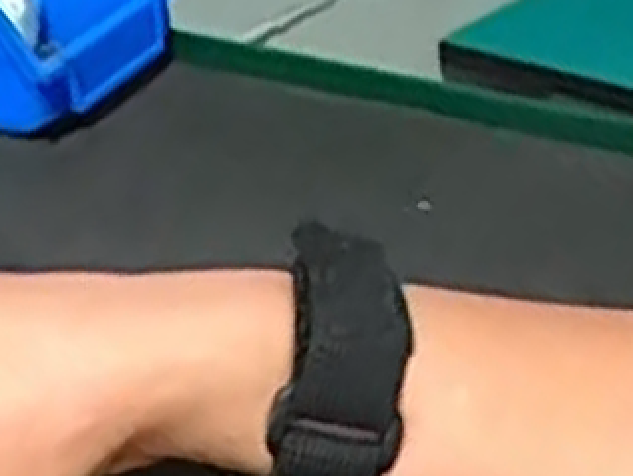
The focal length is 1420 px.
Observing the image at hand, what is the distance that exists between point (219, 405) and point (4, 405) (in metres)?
0.043

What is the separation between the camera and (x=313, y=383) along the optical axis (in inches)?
11.41

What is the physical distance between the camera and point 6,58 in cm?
58.4

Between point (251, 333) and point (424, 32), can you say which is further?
point (424, 32)

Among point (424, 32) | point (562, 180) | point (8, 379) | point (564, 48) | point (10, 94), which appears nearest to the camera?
point (8, 379)

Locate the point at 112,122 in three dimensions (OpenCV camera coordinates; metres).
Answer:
(-0.086, -0.049, 0.606)

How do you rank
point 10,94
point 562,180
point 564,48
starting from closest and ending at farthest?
point 562,180 < point 10,94 < point 564,48

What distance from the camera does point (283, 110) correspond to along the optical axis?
0.591 meters

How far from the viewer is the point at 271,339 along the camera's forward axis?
0.293 metres

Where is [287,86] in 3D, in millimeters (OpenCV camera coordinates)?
(-12, -63, 602)

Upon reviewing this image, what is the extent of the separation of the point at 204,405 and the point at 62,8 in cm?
43.1

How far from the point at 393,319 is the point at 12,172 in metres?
0.329

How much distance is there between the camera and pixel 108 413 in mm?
285

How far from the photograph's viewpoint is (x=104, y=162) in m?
0.586

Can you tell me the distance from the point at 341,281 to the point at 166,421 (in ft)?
0.152

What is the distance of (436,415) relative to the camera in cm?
29.6

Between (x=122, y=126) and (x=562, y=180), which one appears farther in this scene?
(x=122, y=126)

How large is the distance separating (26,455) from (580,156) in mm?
293

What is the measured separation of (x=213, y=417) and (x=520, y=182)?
262mm

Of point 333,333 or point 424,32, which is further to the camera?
point 424,32

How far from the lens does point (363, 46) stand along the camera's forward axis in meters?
1.144

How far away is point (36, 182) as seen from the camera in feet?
1.913

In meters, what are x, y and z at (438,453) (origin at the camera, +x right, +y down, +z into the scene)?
(0.026, 0.045, 0.295)
